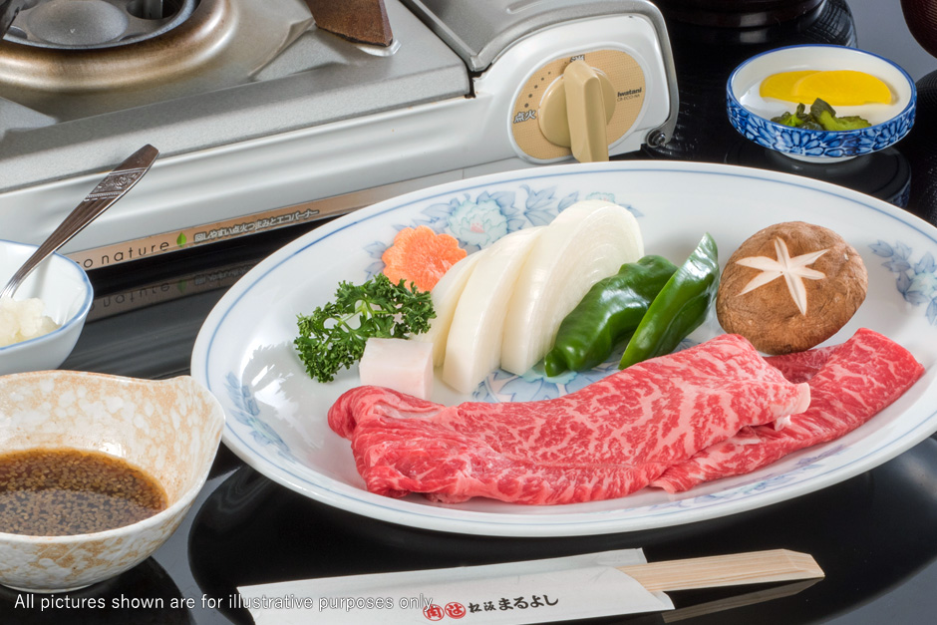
(1) For this image, is the camera closer to the chopsticks at x=725, y=569 or not, when compared with the shiitake mushroom at x=791, y=287? (Y/N)
Solution: Y
(2) How far off is the parsley sprig at x=359, y=323 from whoever took this picture (centimeters)? Round it. Write numbers in words.
Solution: sixty-four centimetres
(3) Tell me how far into the scene the raw beef at x=564, y=431 sits, measured from the camera. In centimeters, please. Round it. Write numbers in words.
Solution: fifty-seven centimetres
(4) Report the depth value at the blue and white ceramic bowl at x=819, y=141. In centimeters, please. Round it. Write numbers in words.
Solution: seventy-one centimetres
(5) Please determine how far apart the surface at x=276, y=88 and the shiitake mushroom at x=791, y=287 are. In centimeters, please. Round it. Write numbers in words.
Solution: twenty-three centimetres
